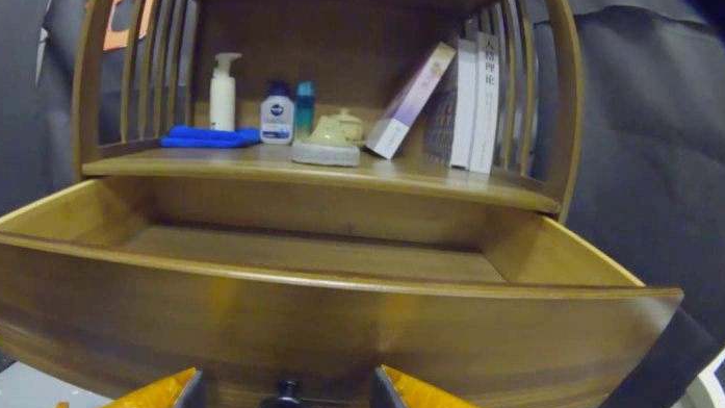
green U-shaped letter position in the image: not in frame
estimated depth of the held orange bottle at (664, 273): not found
the blue cloth depth estimate: 475 millimetres
